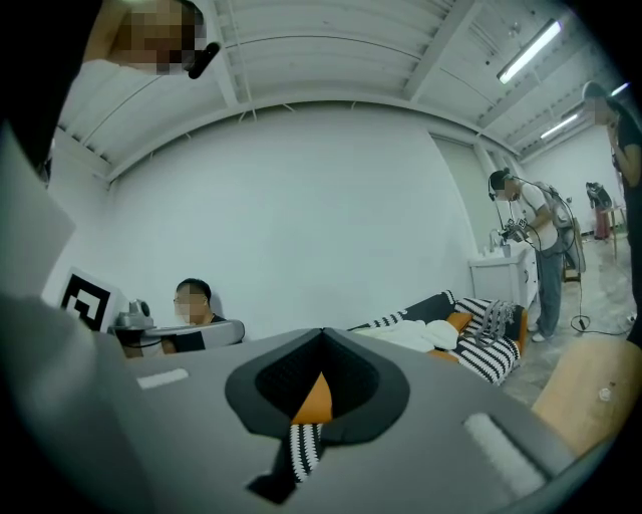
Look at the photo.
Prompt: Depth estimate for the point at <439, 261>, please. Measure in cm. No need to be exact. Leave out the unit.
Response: 111

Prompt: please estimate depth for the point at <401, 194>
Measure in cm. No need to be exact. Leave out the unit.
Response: 114

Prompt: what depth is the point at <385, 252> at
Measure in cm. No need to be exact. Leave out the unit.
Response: 106

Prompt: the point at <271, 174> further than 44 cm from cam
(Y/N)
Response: Y.

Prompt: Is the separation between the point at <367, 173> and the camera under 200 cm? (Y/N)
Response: Y.

